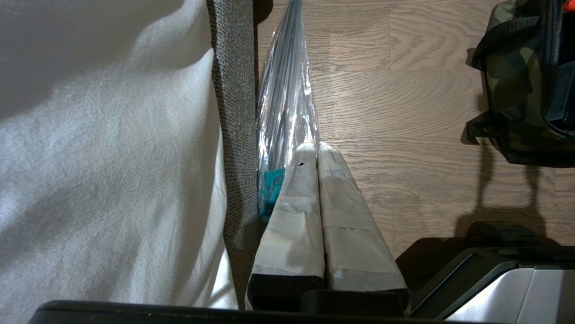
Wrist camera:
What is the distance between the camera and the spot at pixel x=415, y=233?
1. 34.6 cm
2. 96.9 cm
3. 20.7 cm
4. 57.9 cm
4.
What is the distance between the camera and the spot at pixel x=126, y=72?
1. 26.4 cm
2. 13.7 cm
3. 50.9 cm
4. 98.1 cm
2.
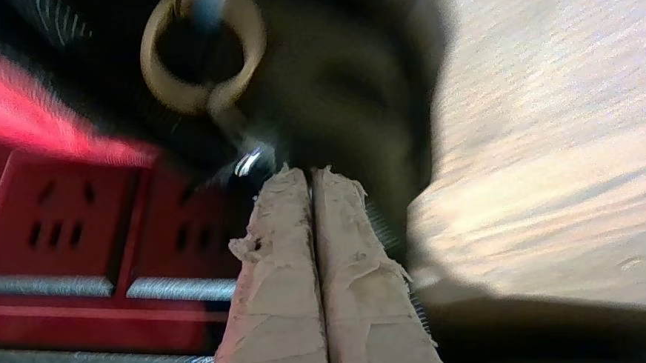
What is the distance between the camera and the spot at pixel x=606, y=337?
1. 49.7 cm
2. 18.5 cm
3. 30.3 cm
1.
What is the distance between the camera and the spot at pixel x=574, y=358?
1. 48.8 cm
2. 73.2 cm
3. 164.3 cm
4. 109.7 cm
1.
